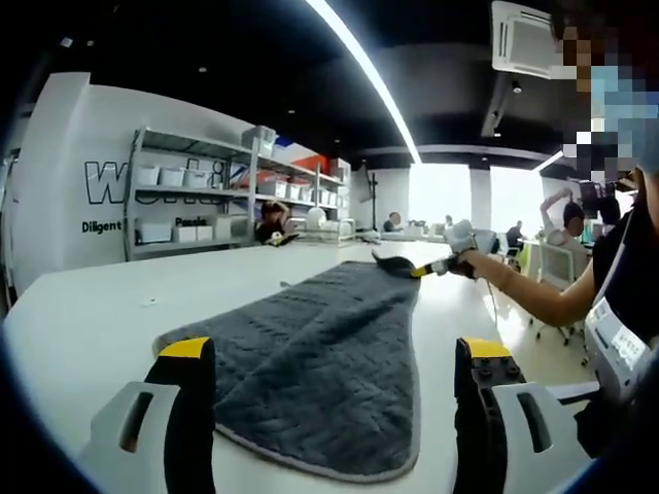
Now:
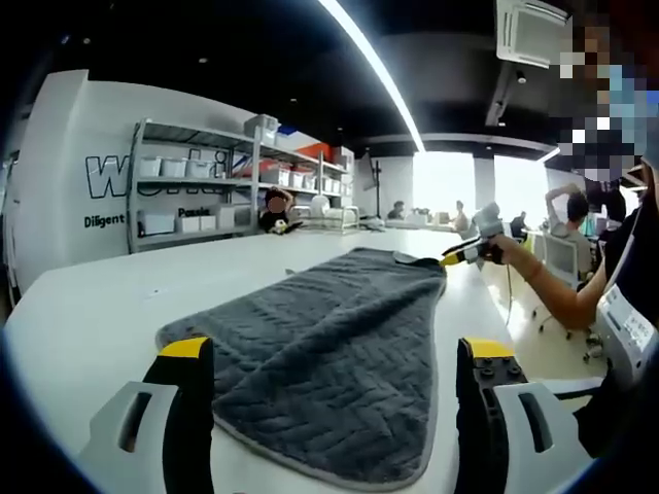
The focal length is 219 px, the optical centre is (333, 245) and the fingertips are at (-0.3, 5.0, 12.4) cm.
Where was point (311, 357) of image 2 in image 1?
[298, 362]
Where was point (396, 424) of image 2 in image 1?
[383, 420]
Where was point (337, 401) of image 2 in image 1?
[326, 403]
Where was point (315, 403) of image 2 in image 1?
[306, 406]
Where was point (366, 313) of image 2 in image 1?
[345, 321]
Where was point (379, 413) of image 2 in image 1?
[367, 411]
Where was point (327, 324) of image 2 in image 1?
[310, 332]
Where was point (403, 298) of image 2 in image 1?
[379, 308]
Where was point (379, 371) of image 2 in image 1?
[363, 373]
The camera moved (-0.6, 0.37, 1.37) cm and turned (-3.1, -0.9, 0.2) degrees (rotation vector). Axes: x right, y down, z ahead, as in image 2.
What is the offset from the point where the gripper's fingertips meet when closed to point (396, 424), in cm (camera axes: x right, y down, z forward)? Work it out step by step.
Match in image 1: (383, 420)
Lens distortion: too large to triangulate
Depth by eye ≈ 11.6 cm
Right of the camera ≈ 4.7 cm
Down from the camera ≈ 13.2 cm
From the fingertips = (right, down, depth) - fingertips = (4.7, 13.2, 11.6) - (-0.3, 5.0, 12.4) = (5.0, 8.2, -0.8) cm
Between the fingers? no
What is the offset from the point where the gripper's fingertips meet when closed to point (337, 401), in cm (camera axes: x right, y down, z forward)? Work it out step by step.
Match in image 1: (326, 403)
Lens distortion: too large to triangulate
Depth by eye ≈ 14.5 cm
Right of the camera ≈ 0.3 cm
Down from the camera ≈ 12.7 cm
From the fingertips = (right, down, depth) - fingertips = (0.3, 12.7, 14.5) - (-0.3, 5.0, 12.4) = (0.6, 7.7, 2.1) cm
Between the fingers? no
